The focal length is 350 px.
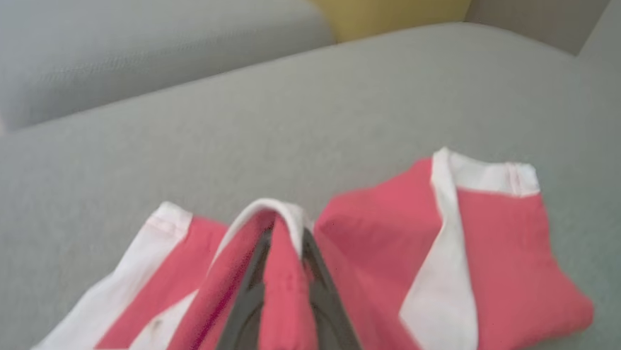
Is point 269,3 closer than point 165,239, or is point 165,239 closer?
point 165,239

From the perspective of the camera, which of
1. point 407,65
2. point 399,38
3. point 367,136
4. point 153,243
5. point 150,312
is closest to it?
point 150,312

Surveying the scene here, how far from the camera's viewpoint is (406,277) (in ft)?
0.542

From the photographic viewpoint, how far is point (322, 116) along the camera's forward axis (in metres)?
0.300

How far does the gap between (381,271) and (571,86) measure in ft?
1.277

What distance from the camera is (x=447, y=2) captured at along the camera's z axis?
0.744 metres

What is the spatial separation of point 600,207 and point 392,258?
0.194 meters

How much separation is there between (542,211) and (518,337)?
0.345 ft

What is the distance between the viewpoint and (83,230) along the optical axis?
188mm

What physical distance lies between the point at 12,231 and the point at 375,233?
8.12 inches

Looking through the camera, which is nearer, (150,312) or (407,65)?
(150,312)

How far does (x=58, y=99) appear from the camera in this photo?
0.431 m

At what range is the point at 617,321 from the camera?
0.192 metres

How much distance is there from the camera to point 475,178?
246 mm

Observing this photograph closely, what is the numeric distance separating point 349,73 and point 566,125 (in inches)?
8.33

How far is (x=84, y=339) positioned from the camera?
0.139 m

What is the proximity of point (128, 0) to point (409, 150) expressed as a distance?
1.737 feet

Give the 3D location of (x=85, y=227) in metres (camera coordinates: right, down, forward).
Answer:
(-0.132, 0.030, 0.190)

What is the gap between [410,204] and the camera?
7.67 inches

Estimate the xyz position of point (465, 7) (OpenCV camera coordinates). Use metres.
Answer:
(0.334, -0.362, 0.799)

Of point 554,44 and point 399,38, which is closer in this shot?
point 399,38

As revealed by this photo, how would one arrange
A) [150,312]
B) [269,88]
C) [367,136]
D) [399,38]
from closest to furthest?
[150,312] → [367,136] → [269,88] → [399,38]

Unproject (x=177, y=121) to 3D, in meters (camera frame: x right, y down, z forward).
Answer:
(-0.111, -0.045, 0.285)
